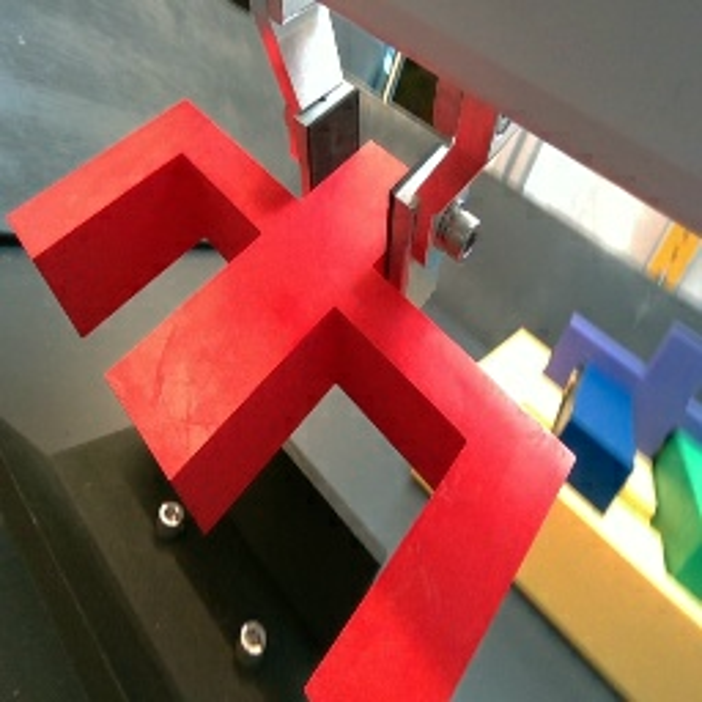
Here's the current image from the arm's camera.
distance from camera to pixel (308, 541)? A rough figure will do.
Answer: 6 in
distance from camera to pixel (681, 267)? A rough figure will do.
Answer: 19 in
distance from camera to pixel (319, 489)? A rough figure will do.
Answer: 6 in
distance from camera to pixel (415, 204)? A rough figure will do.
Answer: 4 in
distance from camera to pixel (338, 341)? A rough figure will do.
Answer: 5 in
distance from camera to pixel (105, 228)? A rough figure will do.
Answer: 5 in
